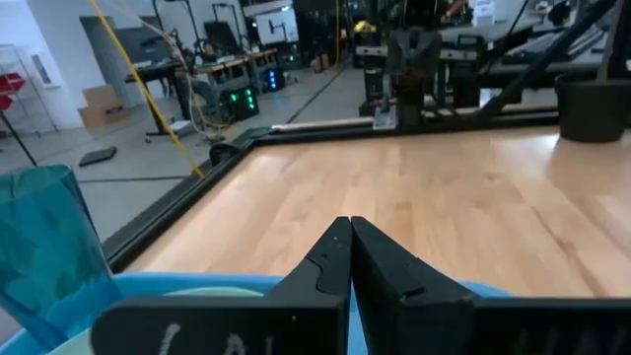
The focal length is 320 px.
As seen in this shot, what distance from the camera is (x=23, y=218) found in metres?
0.22

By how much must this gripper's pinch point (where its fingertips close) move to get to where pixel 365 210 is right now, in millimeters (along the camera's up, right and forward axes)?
(-22, 53, 322)

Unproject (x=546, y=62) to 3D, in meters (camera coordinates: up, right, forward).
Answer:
(0.216, 0.419, 0.580)

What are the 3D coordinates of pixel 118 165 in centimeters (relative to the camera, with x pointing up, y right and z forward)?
(17.3, -226.4, 360.1)

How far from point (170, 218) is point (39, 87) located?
6.56 meters

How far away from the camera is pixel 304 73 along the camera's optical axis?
19.273 ft

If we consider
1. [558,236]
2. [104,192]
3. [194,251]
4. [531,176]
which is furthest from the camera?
[104,192]

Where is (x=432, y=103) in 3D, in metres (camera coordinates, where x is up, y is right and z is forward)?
(0.171, 0.253, 0.706)

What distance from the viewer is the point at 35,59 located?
4.96 m

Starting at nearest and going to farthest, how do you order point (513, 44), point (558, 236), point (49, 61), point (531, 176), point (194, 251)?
point (558, 236), point (194, 251), point (531, 176), point (513, 44), point (49, 61)

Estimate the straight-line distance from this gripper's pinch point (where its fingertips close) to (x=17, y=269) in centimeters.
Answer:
25.3

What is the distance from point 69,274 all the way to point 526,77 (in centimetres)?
74.4

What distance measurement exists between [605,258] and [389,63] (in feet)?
1.11

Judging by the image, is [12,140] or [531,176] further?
[12,140]

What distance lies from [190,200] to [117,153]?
4251 millimetres

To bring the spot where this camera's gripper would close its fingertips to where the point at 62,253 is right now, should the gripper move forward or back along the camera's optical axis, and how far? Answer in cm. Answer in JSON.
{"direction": "forward", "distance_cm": 13.4}

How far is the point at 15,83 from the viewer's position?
503.0 centimetres

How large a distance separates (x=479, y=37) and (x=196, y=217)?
0.48 meters

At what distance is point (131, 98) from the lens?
5720 mm

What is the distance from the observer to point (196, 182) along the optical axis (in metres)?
0.56

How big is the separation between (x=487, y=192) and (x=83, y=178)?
3.98 metres

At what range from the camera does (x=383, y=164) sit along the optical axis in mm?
565

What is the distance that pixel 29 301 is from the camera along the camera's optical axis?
233mm

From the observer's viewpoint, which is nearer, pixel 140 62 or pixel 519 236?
pixel 519 236

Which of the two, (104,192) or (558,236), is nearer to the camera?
(558,236)

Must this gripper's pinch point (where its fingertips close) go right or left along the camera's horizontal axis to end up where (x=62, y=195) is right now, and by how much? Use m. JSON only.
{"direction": "left", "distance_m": 0.202}

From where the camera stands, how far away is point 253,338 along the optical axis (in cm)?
3.6
